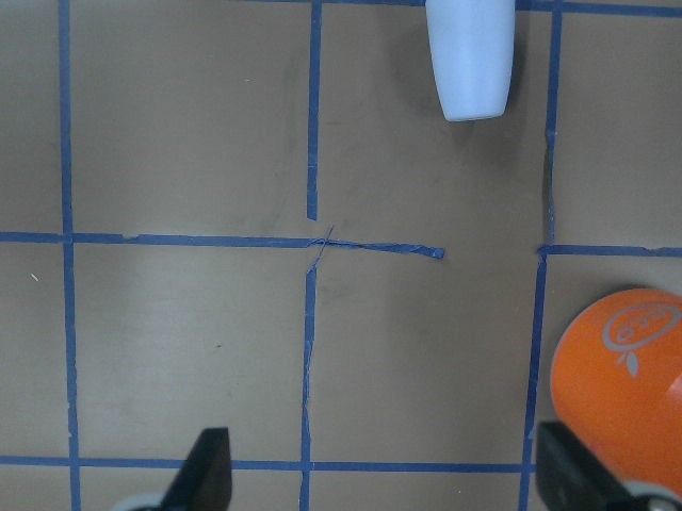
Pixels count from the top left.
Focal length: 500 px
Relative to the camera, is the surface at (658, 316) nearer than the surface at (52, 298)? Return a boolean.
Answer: true
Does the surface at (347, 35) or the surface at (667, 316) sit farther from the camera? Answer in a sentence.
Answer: The surface at (347, 35) sits farther back.
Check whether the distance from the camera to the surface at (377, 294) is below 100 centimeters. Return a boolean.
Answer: true
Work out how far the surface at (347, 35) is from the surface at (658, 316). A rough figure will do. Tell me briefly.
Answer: Roughly 38 centimeters.
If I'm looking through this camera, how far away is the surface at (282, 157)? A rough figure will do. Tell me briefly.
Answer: Roughly 49 centimeters from the viewpoint.
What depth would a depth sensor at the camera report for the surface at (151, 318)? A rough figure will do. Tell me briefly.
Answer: About 50 centimeters.
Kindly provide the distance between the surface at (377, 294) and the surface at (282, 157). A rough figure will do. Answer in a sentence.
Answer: That's roughly 17 centimeters.
